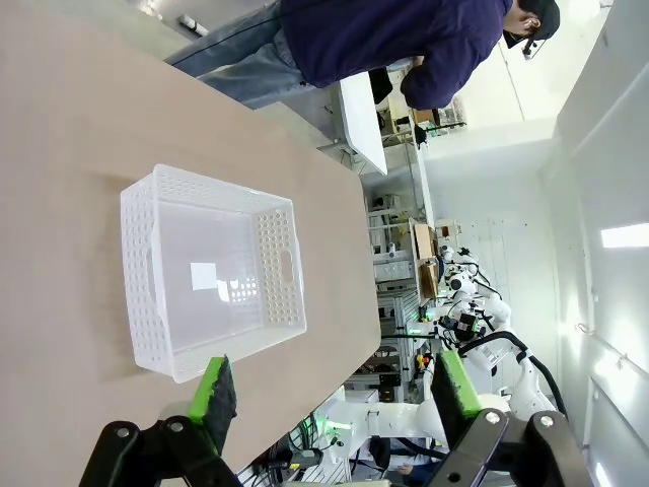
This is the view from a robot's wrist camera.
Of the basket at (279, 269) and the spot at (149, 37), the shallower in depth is the basket at (279, 269).
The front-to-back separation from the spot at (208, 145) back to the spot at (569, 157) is 274.1 cm.
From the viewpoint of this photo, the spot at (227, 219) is 53.8 cm away.
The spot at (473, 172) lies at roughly 426.0 cm from the camera.
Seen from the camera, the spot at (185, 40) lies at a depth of 163.1 cm.
